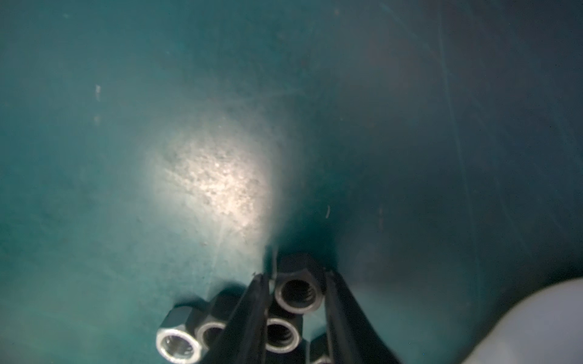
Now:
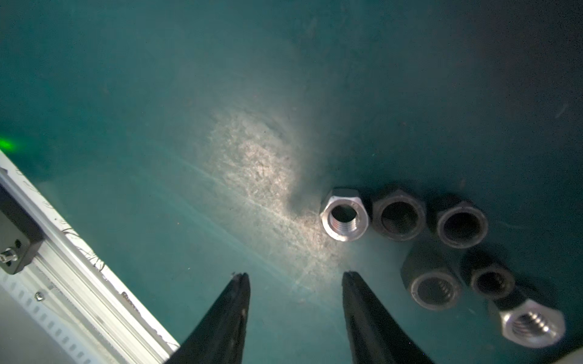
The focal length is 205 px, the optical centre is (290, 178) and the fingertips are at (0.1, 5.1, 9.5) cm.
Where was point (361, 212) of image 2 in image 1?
[191, 342]
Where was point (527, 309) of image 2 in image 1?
out of view
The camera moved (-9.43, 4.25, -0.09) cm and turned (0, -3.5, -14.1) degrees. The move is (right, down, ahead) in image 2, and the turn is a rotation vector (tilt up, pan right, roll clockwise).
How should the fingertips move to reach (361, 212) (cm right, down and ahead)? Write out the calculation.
In image 1: (191, 342)
Lens distortion: small
Without the rotation = (191, 342) rotated by (0, 3.5, 14.1) degrees = (171, 310)
Disparity in x = 171 - 361 = -190 px
Pixels from centre = 171 - 290 = -119 px
Depth = (focal length · move right - pixels from centre · move ahead) / disparity = (205 · (-9.43) - (-119) · (-0.09)) / (-190) = (-1933.15 - 10.71) / (-190) = -1943.86 / (-190) = 10.2 cm
Right of the camera = (x - centre x) · depth / focal length = (361 - 290) · 10.2 / 205 = 3.5 cm
Down from the camera = (y - centre y) · depth / focal length = (212 - 178) · 10.2 / 205 = 1.7 cm
From the fingertips = (right, down, depth) - fingertips = (3.5, 1.7, 10.2) - (0.1, 5.1, 9.5) = (3.4, -3.4, 0.7) cm
Between the fingers? no
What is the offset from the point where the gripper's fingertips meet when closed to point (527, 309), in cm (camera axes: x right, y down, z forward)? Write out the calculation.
In image 1: out of view, so can't triangulate
Estimated depth ≈ 9.8 cm
Right of the camera ≈ 11.4 cm
Down from the camera ≈ 5.9 cm
From the fingertips = (right, down, depth) - fingertips = (11.4, 5.9, 9.8) - (0.1, 5.1, 9.5) = (11.3, 0.8, 0.3) cm
Between the fingers? no
